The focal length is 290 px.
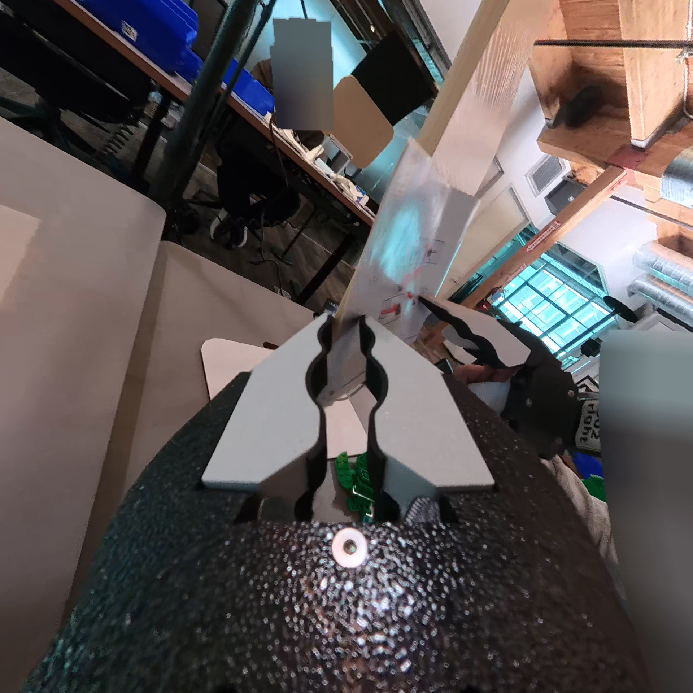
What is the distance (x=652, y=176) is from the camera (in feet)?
9.653

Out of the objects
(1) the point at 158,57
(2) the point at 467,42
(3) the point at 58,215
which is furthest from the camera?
(1) the point at 158,57

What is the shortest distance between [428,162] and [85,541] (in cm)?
27.3

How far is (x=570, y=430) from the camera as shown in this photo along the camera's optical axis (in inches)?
9.33

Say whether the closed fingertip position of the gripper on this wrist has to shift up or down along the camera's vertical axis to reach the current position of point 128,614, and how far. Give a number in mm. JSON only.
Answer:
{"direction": "down", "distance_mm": 54}

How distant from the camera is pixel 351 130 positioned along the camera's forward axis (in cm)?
135.7

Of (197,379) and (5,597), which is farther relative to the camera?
(197,379)

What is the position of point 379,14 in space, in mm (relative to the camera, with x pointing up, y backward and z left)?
(3292, -2887, -324)

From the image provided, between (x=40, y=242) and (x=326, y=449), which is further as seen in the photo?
(x=40, y=242)

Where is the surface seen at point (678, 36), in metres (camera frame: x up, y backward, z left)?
(2.495, -2.339, -2.667)

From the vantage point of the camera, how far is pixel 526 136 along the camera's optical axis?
3.927 meters

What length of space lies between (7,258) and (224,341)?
0.190 m

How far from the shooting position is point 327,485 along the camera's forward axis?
1.056 ft

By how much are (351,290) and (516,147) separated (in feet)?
17.304

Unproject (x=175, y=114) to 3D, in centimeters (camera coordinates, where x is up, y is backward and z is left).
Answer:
(116.5, -146.0, 86.0)

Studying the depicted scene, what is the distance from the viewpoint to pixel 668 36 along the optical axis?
2.323 metres

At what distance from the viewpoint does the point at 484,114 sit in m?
0.146

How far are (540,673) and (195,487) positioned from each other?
0.064 meters

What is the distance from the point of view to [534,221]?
498.8 cm

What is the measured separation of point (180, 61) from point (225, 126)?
9.07 inches

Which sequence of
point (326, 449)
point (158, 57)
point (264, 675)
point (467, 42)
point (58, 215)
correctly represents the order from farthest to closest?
1. point (158, 57)
2. point (58, 215)
3. point (467, 42)
4. point (326, 449)
5. point (264, 675)

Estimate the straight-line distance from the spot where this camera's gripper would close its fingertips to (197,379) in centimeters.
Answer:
22.1

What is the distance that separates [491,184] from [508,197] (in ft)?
1.613

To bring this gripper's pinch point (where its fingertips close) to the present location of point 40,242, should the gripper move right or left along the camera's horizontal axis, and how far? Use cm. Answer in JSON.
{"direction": "left", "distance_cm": 24.6}

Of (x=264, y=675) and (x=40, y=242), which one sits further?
(x=40, y=242)

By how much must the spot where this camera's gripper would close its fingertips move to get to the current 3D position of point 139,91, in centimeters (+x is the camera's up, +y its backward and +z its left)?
(92.6, -92.0, 76.5)

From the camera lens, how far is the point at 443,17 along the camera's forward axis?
9.300ft
